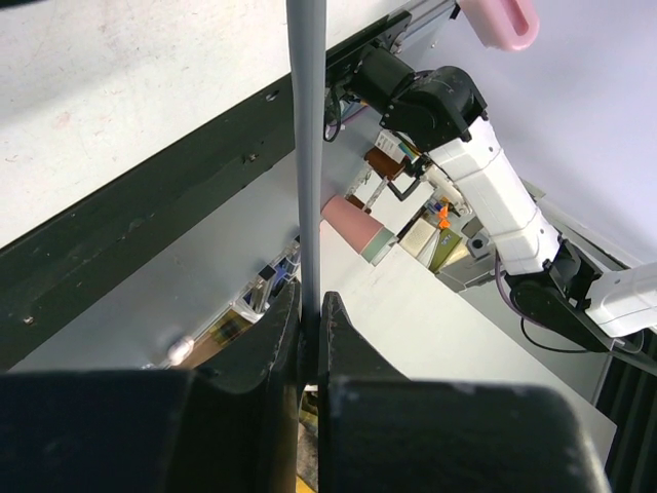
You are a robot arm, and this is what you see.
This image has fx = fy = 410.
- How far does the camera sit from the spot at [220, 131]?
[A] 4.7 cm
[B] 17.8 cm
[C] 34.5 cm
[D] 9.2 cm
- C
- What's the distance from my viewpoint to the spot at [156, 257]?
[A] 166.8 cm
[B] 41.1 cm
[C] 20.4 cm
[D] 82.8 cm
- B
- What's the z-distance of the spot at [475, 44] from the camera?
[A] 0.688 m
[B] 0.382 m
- A
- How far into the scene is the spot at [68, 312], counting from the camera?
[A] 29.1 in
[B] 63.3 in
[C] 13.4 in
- C
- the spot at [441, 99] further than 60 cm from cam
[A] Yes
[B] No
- B
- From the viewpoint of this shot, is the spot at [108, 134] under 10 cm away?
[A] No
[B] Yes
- A
